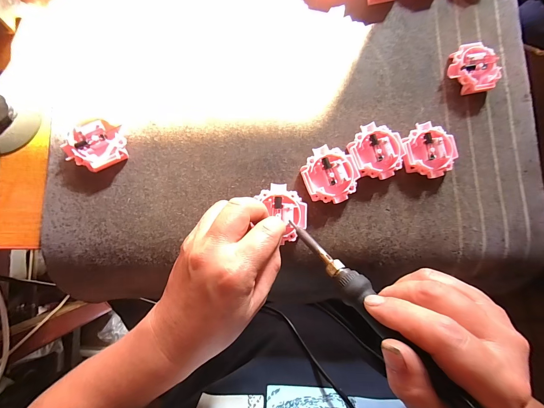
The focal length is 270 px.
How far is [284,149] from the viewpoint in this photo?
0.269 m

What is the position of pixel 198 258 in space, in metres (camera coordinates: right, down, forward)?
(-0.051, 0.037, 0.186)

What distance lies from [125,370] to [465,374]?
0.226 metres

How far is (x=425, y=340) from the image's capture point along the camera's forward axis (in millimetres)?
144

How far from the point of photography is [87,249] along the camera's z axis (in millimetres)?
245

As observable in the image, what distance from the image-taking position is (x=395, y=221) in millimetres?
269

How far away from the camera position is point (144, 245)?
24.9 centimetres

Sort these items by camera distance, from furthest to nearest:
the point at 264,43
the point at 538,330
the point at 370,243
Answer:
the point at 538,330
the point at 264,43
the point at 370,243

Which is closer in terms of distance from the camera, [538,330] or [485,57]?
[485,57]

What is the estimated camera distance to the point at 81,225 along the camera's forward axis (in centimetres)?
24.6

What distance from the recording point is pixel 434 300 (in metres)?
0.162

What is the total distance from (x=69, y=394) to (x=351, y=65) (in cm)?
39.9

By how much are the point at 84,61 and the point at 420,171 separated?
35.6 centimetres

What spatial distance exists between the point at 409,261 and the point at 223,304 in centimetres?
19.4

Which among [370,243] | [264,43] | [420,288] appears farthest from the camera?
[264,43]

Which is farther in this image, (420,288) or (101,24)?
(101,24)

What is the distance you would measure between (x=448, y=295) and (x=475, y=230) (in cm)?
15.2

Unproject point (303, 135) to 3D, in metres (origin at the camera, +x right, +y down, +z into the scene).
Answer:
(0.032, -0.069, 0.273)

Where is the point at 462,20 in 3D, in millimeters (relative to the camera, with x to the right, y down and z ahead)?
(217, -209, 306)

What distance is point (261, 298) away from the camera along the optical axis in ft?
0.687

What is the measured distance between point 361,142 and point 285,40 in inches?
5.58

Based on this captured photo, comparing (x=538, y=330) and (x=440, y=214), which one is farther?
(x=538, y=330)

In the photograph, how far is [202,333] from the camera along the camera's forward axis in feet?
0.618
